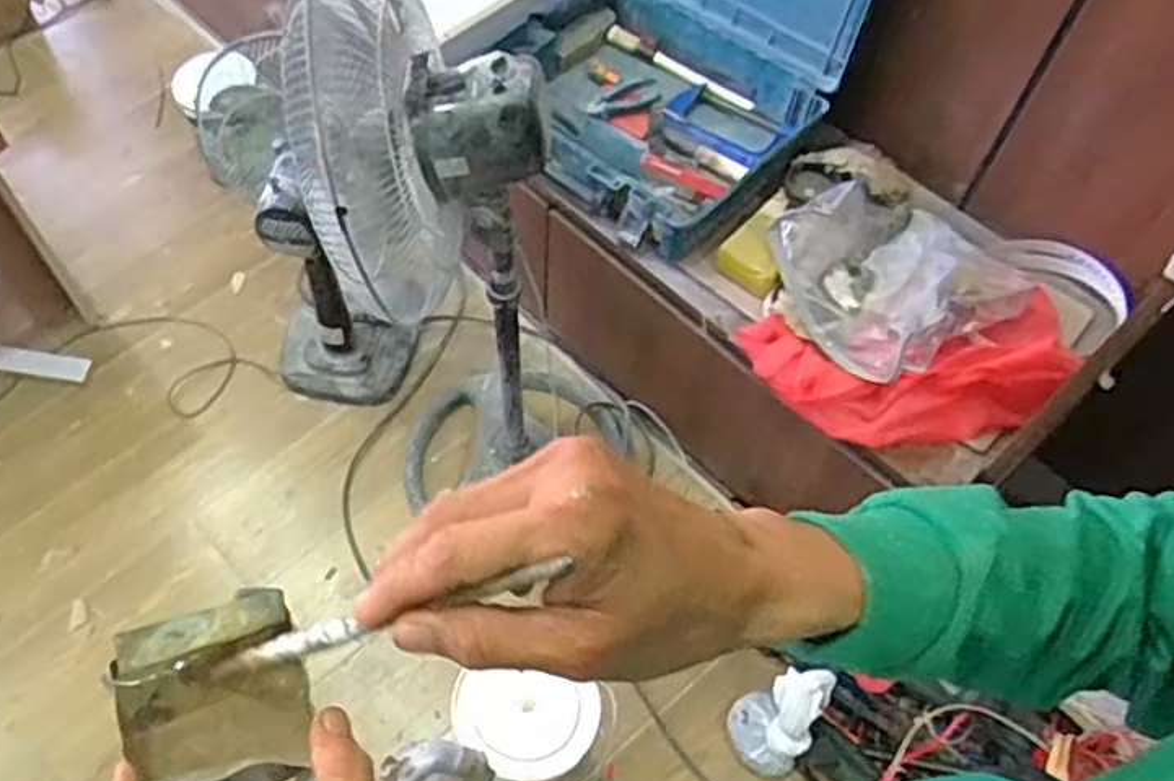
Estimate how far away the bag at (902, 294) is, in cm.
129.0
